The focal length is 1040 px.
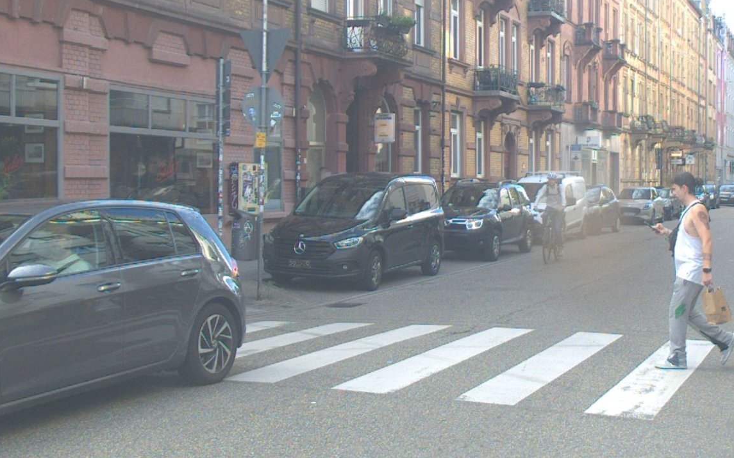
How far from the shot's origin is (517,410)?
7.33 m

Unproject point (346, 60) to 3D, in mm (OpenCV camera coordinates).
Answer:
(-503, -3986, 25751)

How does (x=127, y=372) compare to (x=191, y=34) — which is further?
(x=191, y=34)

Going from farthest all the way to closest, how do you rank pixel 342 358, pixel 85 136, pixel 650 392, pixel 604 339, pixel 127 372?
pixel 85 136, pixel 604 339, pixel 342 358, pixel 650 392, pixel 127 372

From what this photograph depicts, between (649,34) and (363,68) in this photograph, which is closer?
(363,68)

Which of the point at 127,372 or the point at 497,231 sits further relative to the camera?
the point at 497,231

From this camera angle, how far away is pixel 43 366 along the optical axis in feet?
22.0

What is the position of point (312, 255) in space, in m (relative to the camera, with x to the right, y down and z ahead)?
(-0.84, 0.39, 16.34)

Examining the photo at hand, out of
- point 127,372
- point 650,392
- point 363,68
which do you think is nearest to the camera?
point 127,372

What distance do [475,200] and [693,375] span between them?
1477cm

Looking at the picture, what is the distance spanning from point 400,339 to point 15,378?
190 inches

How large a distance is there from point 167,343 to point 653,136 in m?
61.3

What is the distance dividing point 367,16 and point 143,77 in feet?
31.2

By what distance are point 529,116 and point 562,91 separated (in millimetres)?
2030

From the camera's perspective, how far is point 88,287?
22.9 feet

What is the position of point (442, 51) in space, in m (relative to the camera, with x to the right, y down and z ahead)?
(2.36, -5.34, 32.48)

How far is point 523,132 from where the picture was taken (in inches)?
1594

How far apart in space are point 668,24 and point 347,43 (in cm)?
5412

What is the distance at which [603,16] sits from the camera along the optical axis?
5336 cm

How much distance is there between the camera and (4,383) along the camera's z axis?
638 centimetres

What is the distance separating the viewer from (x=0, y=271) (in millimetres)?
6588

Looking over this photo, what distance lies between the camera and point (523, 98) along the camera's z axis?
1590 inches

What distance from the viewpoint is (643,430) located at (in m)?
6.73
